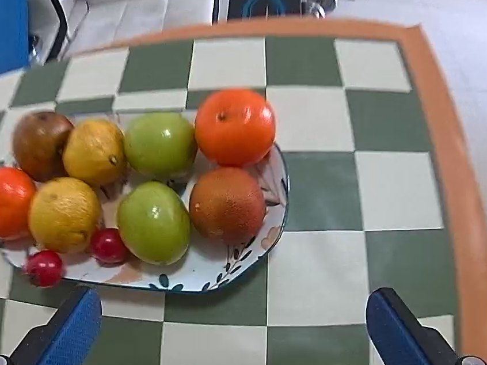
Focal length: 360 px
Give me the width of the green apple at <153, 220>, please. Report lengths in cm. The green apple at <153, 220>: about 5.2 cm.
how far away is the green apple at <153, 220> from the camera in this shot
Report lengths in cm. It's about 24.3 cm away.
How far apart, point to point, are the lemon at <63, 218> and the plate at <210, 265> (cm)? 11.8 cm
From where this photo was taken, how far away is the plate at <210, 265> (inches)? Around 10.6 in.
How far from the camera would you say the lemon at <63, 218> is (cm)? 24.5 cm.
